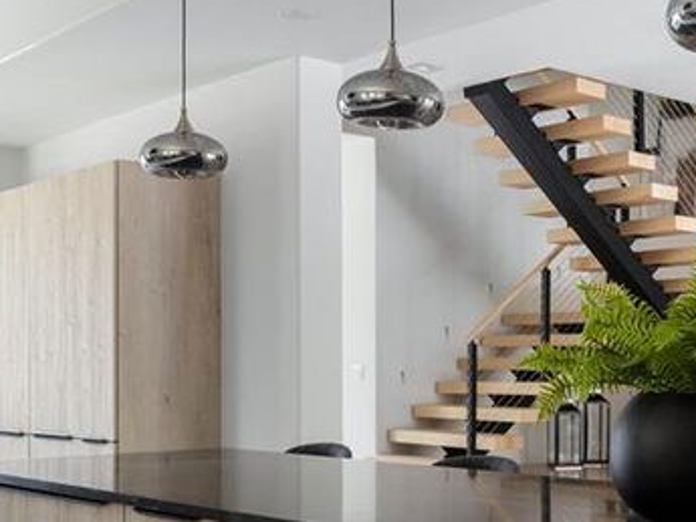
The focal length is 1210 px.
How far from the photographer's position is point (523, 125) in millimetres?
7788

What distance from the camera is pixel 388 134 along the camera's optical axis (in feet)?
31.1

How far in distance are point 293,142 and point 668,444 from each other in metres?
3.76

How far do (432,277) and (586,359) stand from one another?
7.25m

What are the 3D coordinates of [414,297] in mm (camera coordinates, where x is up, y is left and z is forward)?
(-286, -529, 9477)

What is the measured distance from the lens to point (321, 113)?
5.89 metres

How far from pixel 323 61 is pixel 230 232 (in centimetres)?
100

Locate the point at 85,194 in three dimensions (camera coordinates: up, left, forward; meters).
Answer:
(0.32, 1.27, 6.14)

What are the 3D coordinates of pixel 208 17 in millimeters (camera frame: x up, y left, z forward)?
(1004, 564, 5133)

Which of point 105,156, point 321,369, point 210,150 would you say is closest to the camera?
point 210,150

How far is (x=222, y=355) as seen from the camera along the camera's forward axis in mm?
6226

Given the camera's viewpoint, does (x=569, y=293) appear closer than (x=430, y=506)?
No

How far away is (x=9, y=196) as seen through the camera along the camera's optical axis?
22.6ft

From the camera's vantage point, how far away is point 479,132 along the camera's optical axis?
990 cm

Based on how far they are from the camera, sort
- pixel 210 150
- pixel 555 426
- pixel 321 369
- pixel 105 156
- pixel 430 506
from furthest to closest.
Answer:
pixel 555 426, pixel 105 156, pixel 321 369, pixel 210 150, pixel 430 506

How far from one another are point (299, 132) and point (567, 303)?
457 centimetres

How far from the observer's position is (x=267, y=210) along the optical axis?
5935 mm

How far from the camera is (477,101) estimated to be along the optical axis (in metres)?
7.74

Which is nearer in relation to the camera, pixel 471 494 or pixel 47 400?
pixel 471 494

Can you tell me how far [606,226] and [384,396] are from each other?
2201mm

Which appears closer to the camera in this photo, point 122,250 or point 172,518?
point 172,518

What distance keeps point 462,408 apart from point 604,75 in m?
2.81

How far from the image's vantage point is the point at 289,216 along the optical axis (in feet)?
18.9
